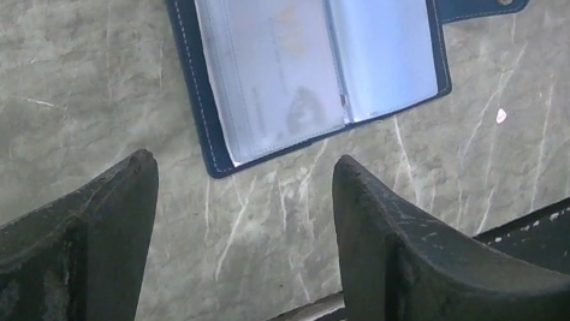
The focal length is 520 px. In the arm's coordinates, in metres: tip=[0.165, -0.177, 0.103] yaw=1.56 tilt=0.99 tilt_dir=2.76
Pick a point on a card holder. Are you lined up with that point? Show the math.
Card holder: pixel (389, 76)
Going straight down, the gripper lands at: (147, 139)
Offset right in the picture ≈ 0.127 m
Offset up in the picture ≈ 0.032 m
Picture right, in the arm's axes = (cos(yaw), sin(yaw)) = (cos(1.56), sin(1.56)) = (0.011, 1.000)
Picture up, in the arm's axes = (-sin(yaw), cos(yaw)) = (-1.000, 0.011)
Move = offset right × picture right + offset up × picture up = 0.127 × (0.011, 1.000) + 0.032 × (-1.000, 0.011) = (-0.031, 0.127) m
Target = tip + move = (0.165, -0.177) + (-0.031, 0.127) = (0.134, -0.050) m
Length of the move = √((-0.031)² + 0.127²) = 0.131 m
Lined up (within 0.02 m)? 0.131 ≥ 0.02, so no
